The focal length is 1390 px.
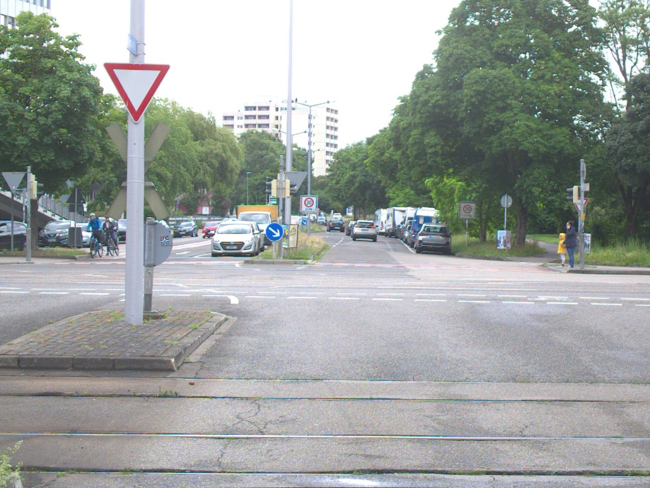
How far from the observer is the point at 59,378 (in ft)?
43.1

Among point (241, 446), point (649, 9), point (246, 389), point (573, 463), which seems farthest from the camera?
point (649, 9)

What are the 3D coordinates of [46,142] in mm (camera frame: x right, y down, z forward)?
(-10164, -3676, 50782)

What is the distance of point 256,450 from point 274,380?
13.1 ft

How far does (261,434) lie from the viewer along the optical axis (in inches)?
390

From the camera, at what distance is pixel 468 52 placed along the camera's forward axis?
66.1 metres

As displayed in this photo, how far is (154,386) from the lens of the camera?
1265 centimetres

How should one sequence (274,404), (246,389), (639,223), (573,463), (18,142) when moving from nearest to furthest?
(573,463) → (274,404) → (246,389) → (18,142) → (639,223)

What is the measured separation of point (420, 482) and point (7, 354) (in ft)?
22.4

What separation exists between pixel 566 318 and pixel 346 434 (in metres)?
9.65

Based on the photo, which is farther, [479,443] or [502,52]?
[502,52]

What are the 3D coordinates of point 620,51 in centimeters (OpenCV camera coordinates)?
(1557, -1009, 7329)

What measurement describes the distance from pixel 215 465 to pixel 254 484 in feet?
2.64

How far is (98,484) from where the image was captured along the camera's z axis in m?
7.96

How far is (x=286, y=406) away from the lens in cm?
1136

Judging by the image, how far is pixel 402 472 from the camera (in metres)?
8.42

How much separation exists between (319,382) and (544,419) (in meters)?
2.96

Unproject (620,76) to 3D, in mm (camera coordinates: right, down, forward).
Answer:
(13620, -7640, 64045)

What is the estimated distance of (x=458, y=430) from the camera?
10.3 meters

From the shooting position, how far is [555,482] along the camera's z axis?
8.20 meters

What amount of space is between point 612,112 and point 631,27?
3.98 metres

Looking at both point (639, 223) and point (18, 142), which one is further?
point (639, 223)

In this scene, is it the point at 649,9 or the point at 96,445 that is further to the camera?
the point at 649,9
